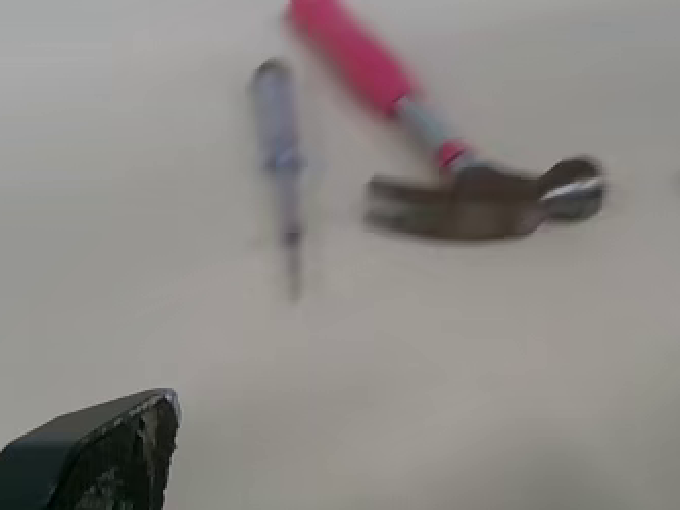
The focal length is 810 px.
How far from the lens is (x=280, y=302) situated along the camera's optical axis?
0.220 m

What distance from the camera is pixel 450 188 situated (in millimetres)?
252

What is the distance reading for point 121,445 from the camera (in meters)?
0.083

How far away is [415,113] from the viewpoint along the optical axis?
293mm

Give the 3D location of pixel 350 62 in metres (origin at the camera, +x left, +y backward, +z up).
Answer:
(-0.004, -0.320, 0.074)

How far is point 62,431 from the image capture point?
0.079 m

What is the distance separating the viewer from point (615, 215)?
0.267 metres

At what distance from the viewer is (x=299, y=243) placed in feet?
0.793

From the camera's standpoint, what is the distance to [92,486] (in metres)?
0.075

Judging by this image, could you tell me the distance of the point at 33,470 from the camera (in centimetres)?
7.1
